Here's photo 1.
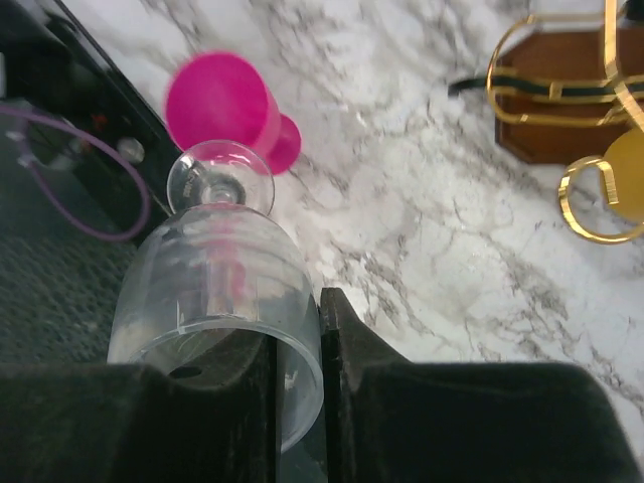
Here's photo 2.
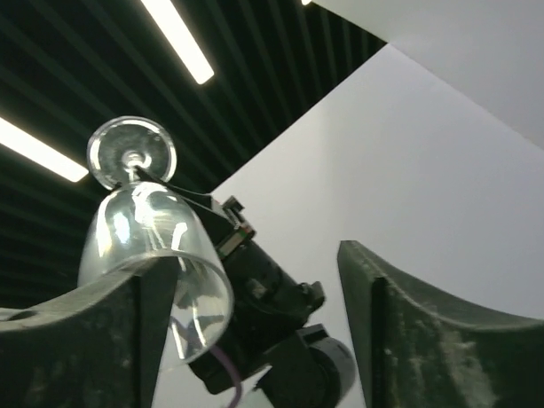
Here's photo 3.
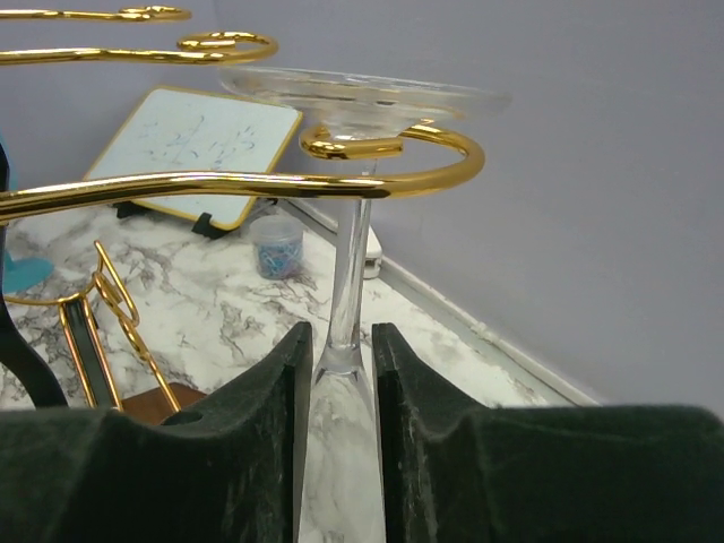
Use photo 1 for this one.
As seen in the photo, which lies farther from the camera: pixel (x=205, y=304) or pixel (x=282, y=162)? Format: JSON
{"value": "pixel (x=282, y=162)"}
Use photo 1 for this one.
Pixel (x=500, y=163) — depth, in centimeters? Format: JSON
{"value_cm": 43.3}
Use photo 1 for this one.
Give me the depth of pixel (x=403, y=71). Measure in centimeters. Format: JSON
{"value_cm": 43.7}
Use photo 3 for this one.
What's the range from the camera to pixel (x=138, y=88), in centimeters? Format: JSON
{"value_cm": 72.3}
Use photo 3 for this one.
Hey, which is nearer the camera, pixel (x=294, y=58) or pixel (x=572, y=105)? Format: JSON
{"value": "pixel (x=572, y=105)"}
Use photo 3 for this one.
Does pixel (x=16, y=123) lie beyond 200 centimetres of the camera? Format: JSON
{"value": false}
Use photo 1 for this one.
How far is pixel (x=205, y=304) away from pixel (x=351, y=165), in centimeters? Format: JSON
{"value_cm": 36.6}
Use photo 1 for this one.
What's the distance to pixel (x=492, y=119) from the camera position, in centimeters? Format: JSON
{"value_cm": 43.1}
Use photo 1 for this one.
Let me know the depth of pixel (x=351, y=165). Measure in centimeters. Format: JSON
{"value_cm": 45.2}
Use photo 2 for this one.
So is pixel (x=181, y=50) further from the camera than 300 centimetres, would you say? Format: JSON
{"value": false}
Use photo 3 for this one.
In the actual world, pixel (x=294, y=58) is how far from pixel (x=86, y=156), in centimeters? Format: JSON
{"value_cm": 39.1}
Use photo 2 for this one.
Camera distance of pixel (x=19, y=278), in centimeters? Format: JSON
{"value_cm": 217.8}
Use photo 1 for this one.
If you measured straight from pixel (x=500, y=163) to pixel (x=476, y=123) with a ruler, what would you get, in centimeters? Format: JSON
{"value_cm": 5.2}
